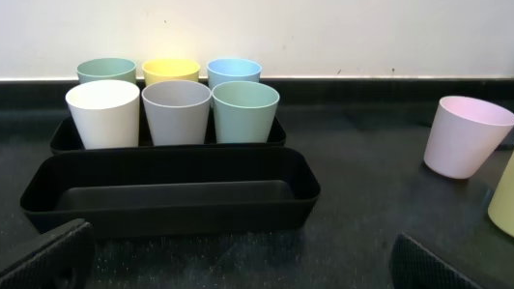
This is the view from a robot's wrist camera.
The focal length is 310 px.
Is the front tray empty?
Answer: Yes, it's empty.
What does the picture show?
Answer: Pastel-colored cups and black trays sit on a dark countertop in front of a pale wall, with gripper fingers at the bottom edge.
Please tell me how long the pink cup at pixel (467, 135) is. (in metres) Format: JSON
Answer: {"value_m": 0.100}
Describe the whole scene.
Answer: On a dark surface against a pale wall, six cups in white, gray, green, yellow and blue tones stand in two rows in a black tray, with an empty black tray in front. To the right, a pink cup tilts to one side near a yellowish cup cut off by the edge of the photo. Dark gripper fingers show at the bottom.
